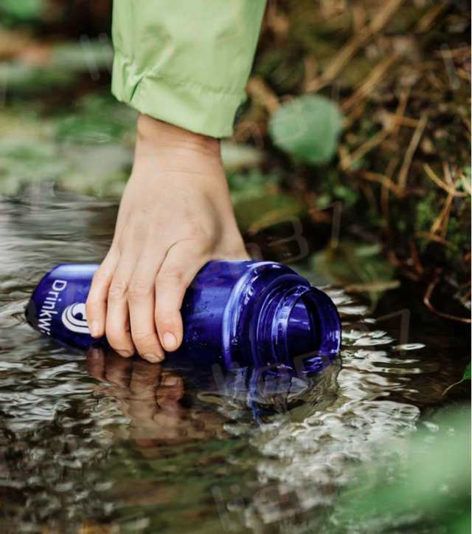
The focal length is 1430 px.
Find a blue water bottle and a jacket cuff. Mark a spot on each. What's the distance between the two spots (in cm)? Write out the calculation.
Blue water bottle: at (214, 316), depth ≈ 97.8 cm
Jacket cuff: at (176, 100), depth ≈ 106.5 cm
Gap across the image ≈ 16.0 cm
Depth gap = 106.5 − 97.8 = 8.7 cm
Straight-line distance = √(gap across the image² + depth gap²) = √(16.0² + 8.7²) = 18.2 cm
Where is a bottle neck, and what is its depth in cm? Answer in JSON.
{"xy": [297, 329], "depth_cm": 102.7}
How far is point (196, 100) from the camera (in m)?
1.067
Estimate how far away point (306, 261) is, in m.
1.286
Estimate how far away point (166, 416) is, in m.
0.945
